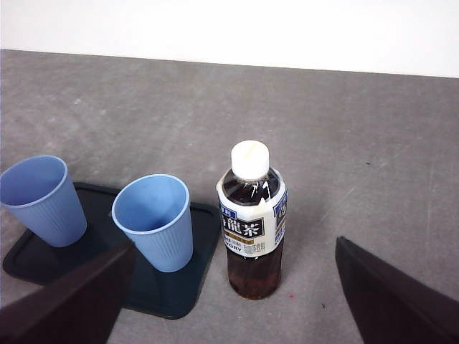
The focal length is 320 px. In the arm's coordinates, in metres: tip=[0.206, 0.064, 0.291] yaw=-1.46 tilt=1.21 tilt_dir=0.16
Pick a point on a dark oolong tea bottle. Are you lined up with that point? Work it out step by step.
Dark oolong tea bottle: pixel (251, 230)
Where the gripper would land if it went straight down: below the picture
Error right in the picture ≈ 0.000 m
Error up in the picture ≈ 0.101 m
Picture right, in the arm's axes = (cos(yaw), sin(yaw)) = (cos(-1.46), sin(-1.46)) = (0.111, -0.994)
Picture up, in the arm's axes = (-sin(yaw), cos(yaw)) = (0.994, 0.111)
Move = error right × picture right + error up × picture up = 0.000 × (0.111, -0.994) + 0.101 × (0.994, 0.111) = (0.100, 0.011) m
Goal = tip + move = (0.206, 0.064) + (0.100, 0.011) = (0.306, 0.075) m
Distance to move = √(0.100² + 0.011²) = 0.101 m
Lined up (within 0.02 m)? 0.101 ≥ 0.02, so no
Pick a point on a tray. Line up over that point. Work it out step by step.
Tray: pixel (173, 293)
Where the gripper would land if it went straight down: below the picture
Error right in the picture ≈ -0.102 m
Error up in the picture ≈ 0.115 m
Picture right, in the arm's axes = (cos(yaw), sin(yaw)) = (cos(-1.46), sin(-1.46)) = (0.111, -0.994)
Picture up, in the arm's axes = (-sin(yaw), cos(yaw)) = (0.994, 0.111)
Move = error right × picture right + error up × picture up = -0.102 × (0.111, -0.994) + 0.115 × (0.994, 0.111) = (0.103, 0.114) m
Goal = tip + move = (0.206, 0.064) + (0.103, 0.114) = (0.309, 0.178) m
Distance to move = √(0.103² + 0.114²) = 0.154 m
Lined up before moving (within 0.02 m)? 0.154 ≥ 0.02, so no
